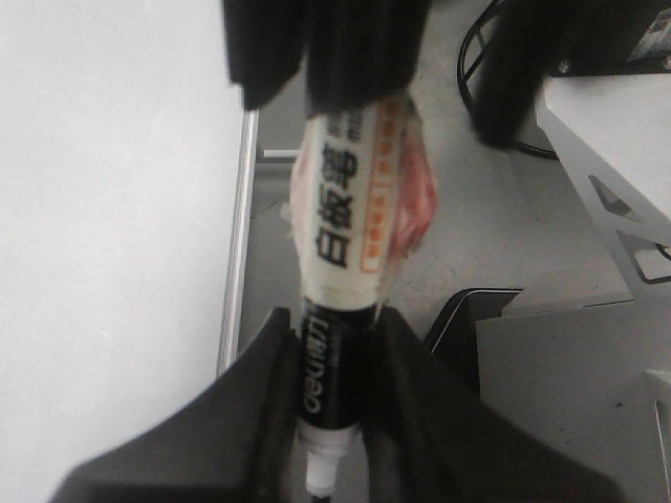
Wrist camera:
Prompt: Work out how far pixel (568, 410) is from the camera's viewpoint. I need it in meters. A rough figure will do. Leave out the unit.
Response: 0.60

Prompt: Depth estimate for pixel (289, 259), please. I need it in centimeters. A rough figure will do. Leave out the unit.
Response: 115

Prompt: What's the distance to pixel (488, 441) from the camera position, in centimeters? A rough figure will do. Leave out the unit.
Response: 7

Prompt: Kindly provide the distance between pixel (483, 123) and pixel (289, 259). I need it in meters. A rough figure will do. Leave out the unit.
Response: 1.08

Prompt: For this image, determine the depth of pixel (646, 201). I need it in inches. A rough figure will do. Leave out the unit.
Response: 14

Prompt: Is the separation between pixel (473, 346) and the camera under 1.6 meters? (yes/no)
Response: Yes.

